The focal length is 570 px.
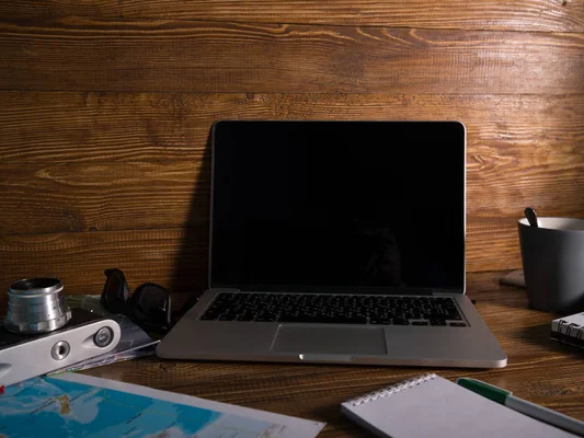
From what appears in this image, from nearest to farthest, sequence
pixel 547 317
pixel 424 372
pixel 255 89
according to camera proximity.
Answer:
1. pixel 424 372
2. pixel 547 317
3. pixel 255 89

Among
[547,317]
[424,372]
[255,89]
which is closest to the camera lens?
[424,372]

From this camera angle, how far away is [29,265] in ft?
3.35

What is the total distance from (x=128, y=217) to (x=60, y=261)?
14cm

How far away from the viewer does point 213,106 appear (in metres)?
1.03

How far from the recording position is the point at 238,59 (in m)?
1.03

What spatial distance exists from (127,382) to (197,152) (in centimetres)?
49

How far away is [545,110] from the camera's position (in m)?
1.10

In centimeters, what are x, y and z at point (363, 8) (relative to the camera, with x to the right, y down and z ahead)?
(13, -39, 104)

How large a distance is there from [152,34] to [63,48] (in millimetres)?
153

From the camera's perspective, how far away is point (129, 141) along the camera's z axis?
1.02m

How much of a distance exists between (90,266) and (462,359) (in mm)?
681

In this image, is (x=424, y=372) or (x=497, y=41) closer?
(x=424, y=372)

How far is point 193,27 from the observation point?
39.8 inches

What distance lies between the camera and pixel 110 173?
103 cm

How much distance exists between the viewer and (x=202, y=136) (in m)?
1.04

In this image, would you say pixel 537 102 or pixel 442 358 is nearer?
pixel 442 358

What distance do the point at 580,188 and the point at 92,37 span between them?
38.3 inches

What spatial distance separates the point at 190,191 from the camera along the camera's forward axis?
105cm

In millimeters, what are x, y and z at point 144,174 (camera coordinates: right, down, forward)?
(-268, -80, 1036)

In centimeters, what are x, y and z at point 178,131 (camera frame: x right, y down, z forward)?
(-21, -16, 103)

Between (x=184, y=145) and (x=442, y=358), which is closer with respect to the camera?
(x=442, y=358)

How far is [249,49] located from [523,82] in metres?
0.53
